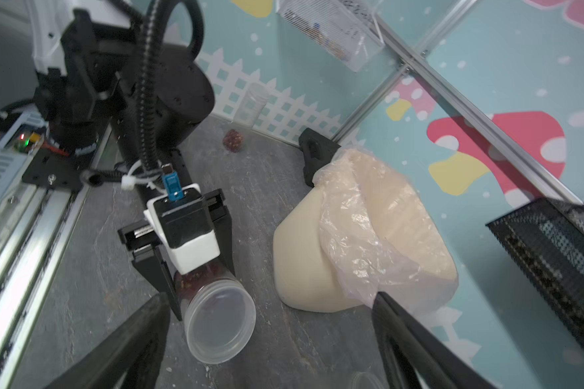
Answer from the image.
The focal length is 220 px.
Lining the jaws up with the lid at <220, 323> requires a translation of forty millimetres to the left and seventy-seven millimetres down.
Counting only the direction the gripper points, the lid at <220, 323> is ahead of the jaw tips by forty-five millimetres.
